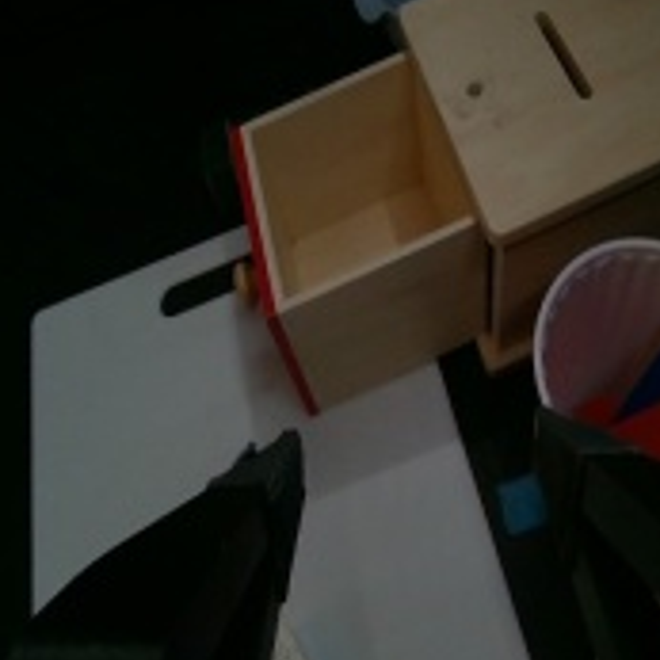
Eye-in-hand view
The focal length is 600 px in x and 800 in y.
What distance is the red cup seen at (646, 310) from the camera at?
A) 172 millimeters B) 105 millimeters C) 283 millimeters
C
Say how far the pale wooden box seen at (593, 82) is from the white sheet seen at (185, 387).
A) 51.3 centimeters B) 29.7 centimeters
B
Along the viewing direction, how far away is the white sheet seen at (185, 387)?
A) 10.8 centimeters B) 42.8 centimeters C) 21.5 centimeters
B
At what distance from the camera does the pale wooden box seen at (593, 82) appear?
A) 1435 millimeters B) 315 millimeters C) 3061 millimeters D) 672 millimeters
B
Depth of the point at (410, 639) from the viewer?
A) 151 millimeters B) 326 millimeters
B
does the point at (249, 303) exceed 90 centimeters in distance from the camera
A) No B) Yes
A
